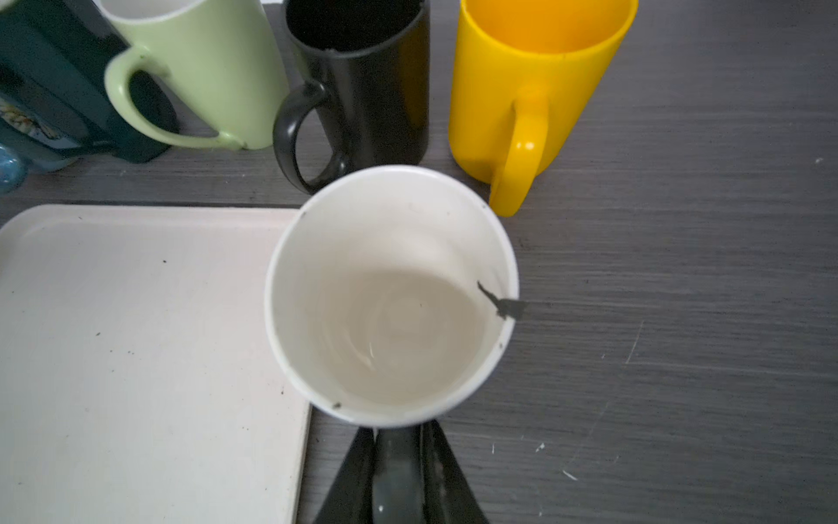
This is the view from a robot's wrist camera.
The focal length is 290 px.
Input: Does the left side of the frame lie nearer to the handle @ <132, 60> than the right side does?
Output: yes
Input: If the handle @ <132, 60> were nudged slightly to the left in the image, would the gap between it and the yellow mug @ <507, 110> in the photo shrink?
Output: no
